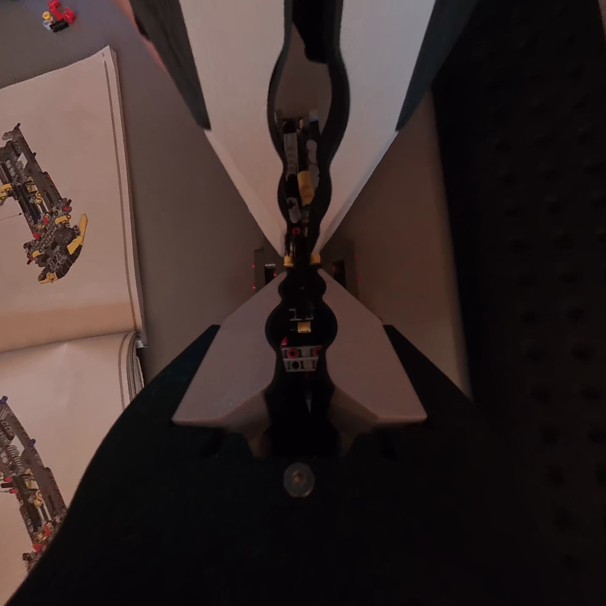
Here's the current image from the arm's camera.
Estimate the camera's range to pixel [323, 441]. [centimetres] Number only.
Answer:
16.7
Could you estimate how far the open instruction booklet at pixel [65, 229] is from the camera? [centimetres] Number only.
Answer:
21.9
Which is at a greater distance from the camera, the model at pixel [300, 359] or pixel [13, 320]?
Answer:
pixel [13, 320]
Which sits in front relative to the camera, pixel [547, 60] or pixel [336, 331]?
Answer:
pixel [336, 331]
